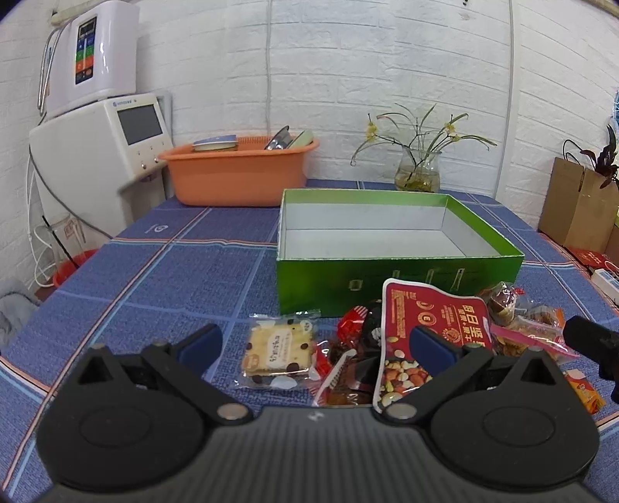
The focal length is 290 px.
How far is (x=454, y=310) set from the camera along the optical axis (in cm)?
21.5

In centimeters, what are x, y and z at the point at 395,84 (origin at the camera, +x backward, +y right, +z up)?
(-62.2, 19.4, 43.9)

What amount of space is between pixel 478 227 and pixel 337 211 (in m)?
0.218

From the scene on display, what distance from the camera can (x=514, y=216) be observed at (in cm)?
59.8

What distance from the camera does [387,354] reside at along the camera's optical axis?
0.182 meters

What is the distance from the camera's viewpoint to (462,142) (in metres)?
0.676

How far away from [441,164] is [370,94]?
10.56 inches

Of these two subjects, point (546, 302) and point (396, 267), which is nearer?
point (396, 267)

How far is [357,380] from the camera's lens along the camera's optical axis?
19.0 cm

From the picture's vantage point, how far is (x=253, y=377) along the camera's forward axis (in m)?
0.207

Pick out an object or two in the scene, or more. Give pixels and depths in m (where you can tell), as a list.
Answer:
- orange basin [236,174]: 0.502 m
- red nut pouch [437,321]: 0.203 m
- clear biscuit pack [277,350]
- open green box [335,284]: 0.268 m
- white appliance [96,154]: 0.505 m

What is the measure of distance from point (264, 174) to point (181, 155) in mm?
168

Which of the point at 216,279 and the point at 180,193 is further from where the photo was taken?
the point at 180,193

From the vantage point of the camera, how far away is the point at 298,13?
0.536 meters

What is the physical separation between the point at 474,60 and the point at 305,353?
809 millimetres

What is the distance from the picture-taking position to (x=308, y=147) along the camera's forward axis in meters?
0.504

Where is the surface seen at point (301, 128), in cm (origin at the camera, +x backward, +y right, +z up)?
(-70.0, -4.6, 33.7)

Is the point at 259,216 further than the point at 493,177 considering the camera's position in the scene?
No
